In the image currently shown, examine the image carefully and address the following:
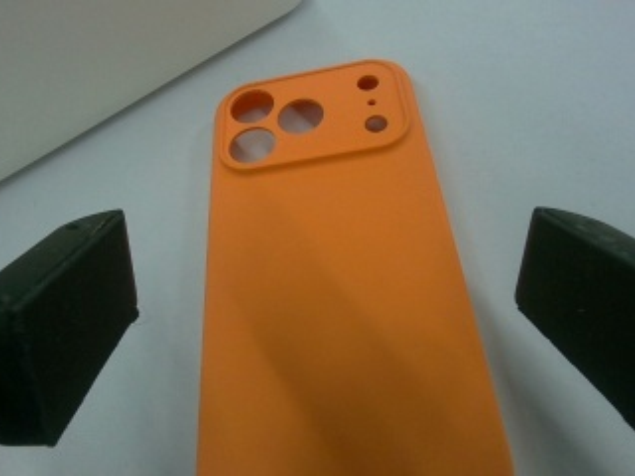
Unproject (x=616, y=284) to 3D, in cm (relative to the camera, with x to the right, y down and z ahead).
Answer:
(4.9, 0.8, 7.3)

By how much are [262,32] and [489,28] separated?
10.1 centimetres

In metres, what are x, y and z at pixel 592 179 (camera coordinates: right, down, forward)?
(0.088, -0.019, 0.142)

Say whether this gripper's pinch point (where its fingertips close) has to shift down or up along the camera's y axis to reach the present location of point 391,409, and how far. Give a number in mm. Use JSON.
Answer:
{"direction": "down", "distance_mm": 36}

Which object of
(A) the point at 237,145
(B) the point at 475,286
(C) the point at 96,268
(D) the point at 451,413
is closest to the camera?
(C) the point at 96,268

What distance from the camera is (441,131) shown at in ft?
0.527

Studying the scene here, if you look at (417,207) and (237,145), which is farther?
(237,145)

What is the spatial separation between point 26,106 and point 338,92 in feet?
0.395

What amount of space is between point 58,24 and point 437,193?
0.144m

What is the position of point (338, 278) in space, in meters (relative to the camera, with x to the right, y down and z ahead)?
(0.006, 0.012, 0.126)

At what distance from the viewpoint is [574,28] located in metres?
0.176

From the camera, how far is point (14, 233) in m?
0.168

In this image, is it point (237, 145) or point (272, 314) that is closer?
point (272, 314)

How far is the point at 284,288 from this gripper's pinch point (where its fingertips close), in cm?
2.1

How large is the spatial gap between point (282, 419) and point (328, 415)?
0.012 meters

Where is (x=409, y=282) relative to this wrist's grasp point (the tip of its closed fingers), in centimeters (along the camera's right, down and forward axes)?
(2.3, 0.6, 1.1)

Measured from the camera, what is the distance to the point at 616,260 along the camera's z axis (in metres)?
0.072

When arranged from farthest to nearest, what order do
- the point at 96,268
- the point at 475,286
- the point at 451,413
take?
the point at 475,286 → the point at 451,413 → the point at 96,268

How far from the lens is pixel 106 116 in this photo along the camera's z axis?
18.4cm

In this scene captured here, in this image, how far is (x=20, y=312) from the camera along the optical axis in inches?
2.30

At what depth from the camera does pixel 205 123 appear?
0.596 ft

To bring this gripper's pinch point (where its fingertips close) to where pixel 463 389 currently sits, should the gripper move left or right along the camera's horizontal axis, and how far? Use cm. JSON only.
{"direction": "right", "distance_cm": 3.3}

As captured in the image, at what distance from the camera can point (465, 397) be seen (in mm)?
107

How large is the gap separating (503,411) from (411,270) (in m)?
0.043

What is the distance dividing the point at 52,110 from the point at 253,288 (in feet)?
0.382

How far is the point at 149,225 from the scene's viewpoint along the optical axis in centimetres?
16.0

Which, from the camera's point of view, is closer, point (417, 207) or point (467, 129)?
point (417, 207)
